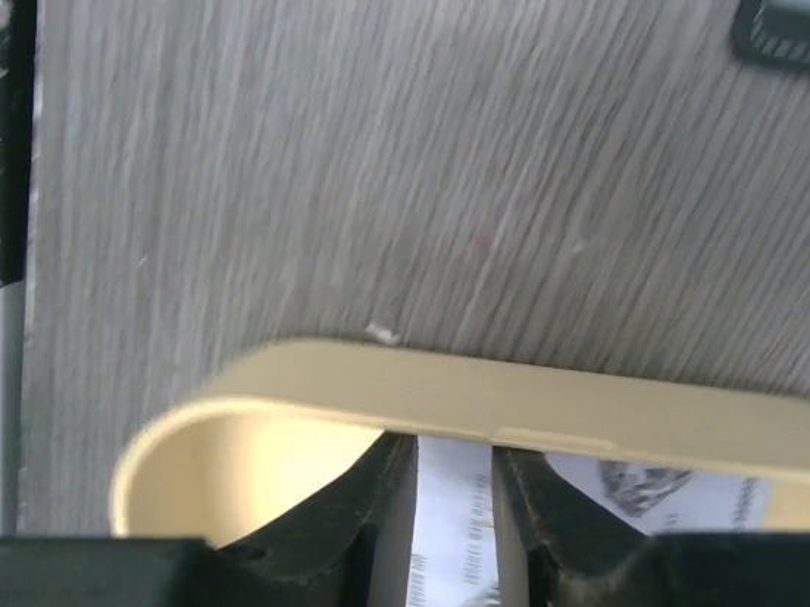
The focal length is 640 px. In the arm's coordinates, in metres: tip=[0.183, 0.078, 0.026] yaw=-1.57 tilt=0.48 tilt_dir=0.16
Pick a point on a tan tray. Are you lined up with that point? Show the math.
Tan tray: pixel (509, 401)
Where the gripper would land: (457, 398)
Error right in the image ≈ 0.013 m
Error up in the image ≈ 0.014 m
Image right, in the arm's axes = (cos(yaw), sin(yaw)) = (cos(-1.57), sin(-1.57)) = (0.001, -1.000)
Image up, in the arm's axes = (-sin(yaw), cos(yaw)) = (1.000, 0.001)
Move = error right * image right + error up * image up = 0.013 * (0.001, -1.000) + 0.014 * (1.000, 0.001) = (0.014, -0.013) m
Goal = tip + move = (0.183, 0.078) + (0.014, -0.013) = (0.197, 0.065) m
Distance to move = sqrt(0.014^2 + (-0.013)^2) = 0.019 m
Lined up (within 0.02 m)? 0.019 < 0.02, so yes
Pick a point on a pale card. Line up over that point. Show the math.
Pale card: pixel (453, 565)
Where the gripper would land: (457, 398)
Error right in the image ≈ -0.001 m
Error up in the image ≈ -0.053 m
Image right, in the arm's axes = (cos(yaw), sin(yaw)) = (cos(-1.57), sin(-1.57)) = (0.001, -1.000)
Image up, in the arm's axes = (-sin(yaw), cos(yaw)) = (1.000, 0.001)
Move = error right * image right + error up * image up = -0.001 * (0.001, -1.000) + (-0.053) * (1.000, 0.001) = (-0.053, 0.001) m
Goal = tip + move = (0.183, 0.078) + (-0.053, 0.001) = (0.130, 0.079) m
Distance to move = sqrt((-0.053)^2 + 0.001^2) = 0.053 m
Lined up before the move (within 0.02 m)? 0.053 >= 0.02, so no
